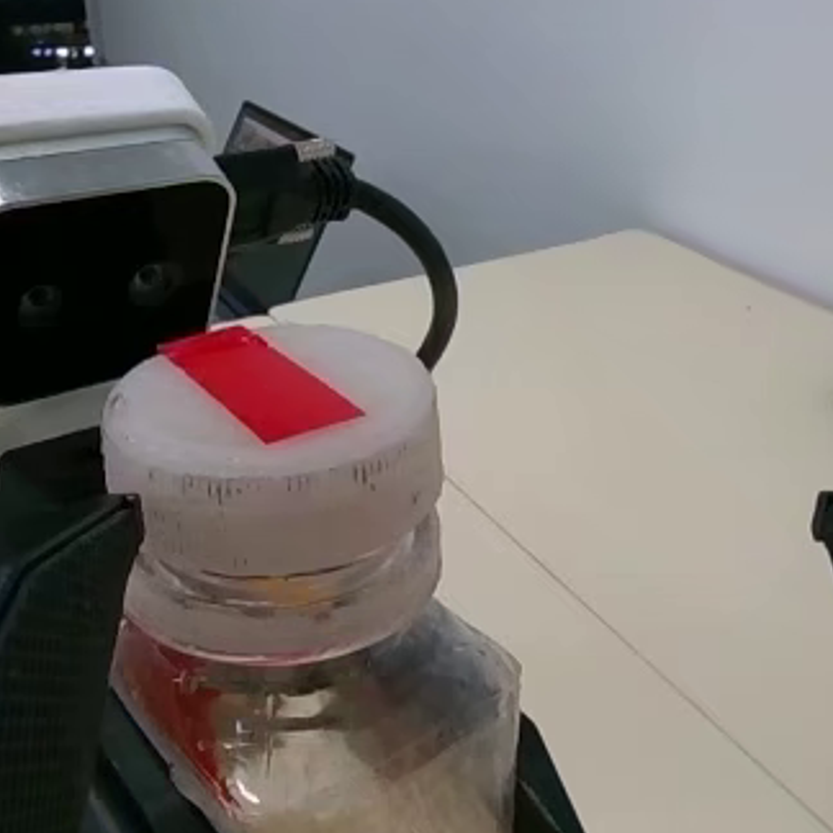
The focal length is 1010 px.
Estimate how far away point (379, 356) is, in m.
0.136
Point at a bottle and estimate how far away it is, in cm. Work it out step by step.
Position in the image: (325, 710)
Edge pixels: (125, 697), (518, 680)
Size in pixels = sqrt((518 - 125)^2 + (697 - 680)^2) = 393 px
True size ≈ 5.1 cm
Distance = focal length * true size / size in pixels = 1010 * 5.1 / 393 = 13.1 cm
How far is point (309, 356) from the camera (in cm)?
13.6
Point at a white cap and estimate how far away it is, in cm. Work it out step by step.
Position in the image: (232, 505)
Edge pixels: (105, 470), (438, 433)
Size in pixels = sqrt((438 - 105)^2 + (470 - 433)^2) = 335 px
True size ≈ 4.0 cm
Distance = focal length * true size / size in pixels = 1010 * 4.0 / 335 = 12.1 cm
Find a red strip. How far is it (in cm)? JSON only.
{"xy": [232, 363], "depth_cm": 13.4}
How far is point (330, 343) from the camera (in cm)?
14.0
